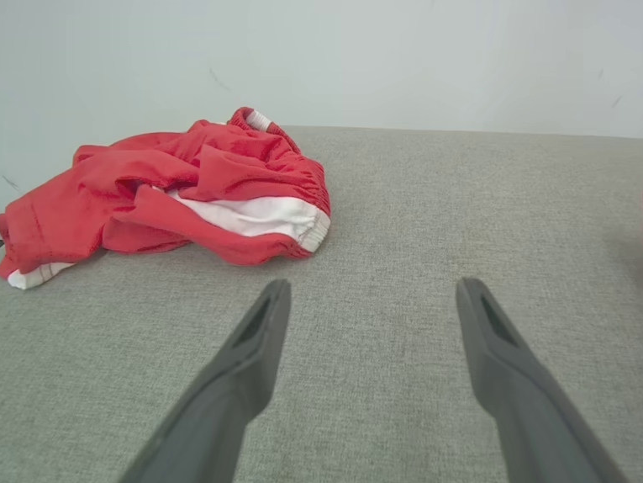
<question>The point at column 82, row 9 further away than the point at column 508, row 297? Reply YES or NO.</question>
<answer>YES</answer>
<question>At what distance from the camera does the point at column 70, row 347 appear, in mm? Leave out the unit.</question>
<answer>228</answer>
<question>Check whether the distance from the camera to the point at column 385, row 347 exceeds 80 millimeters. Reply YES or NO.</question>
<answer>YES</answer>
<question>Would you say the point at column 450, row 329 is behind the point at column 392, row 120, depth-wise, from the camera's view? Reply YES or NO.</question>
<answer>NO</answer>
